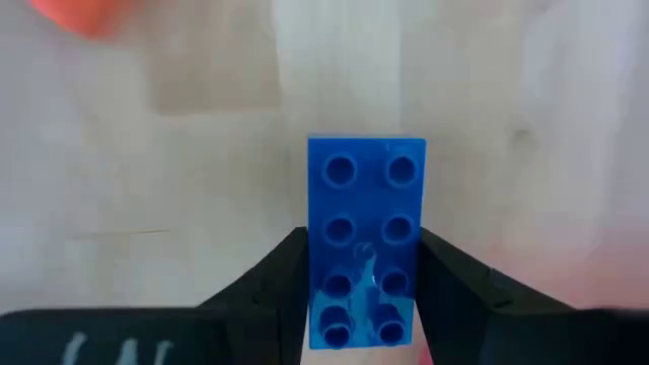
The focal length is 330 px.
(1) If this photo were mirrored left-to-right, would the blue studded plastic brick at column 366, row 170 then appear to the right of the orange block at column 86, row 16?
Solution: no
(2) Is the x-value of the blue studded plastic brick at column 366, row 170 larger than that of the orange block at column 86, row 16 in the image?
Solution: yes
